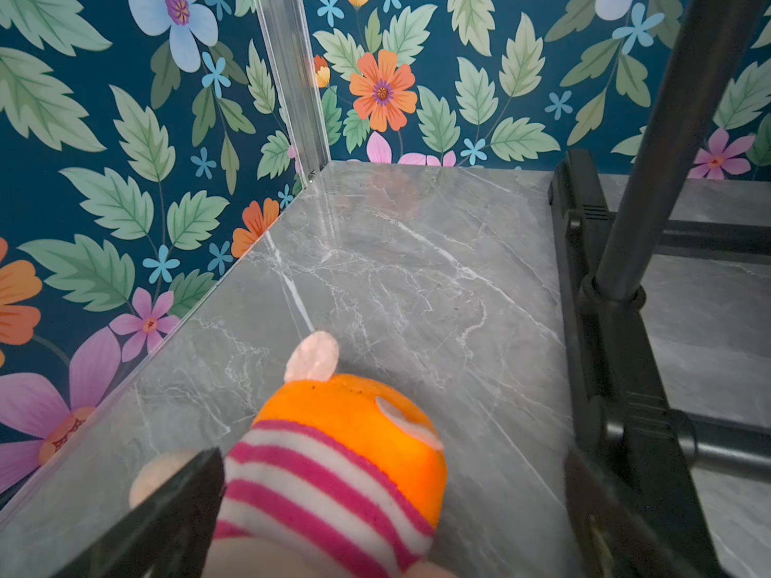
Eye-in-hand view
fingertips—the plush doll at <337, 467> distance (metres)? 0.030
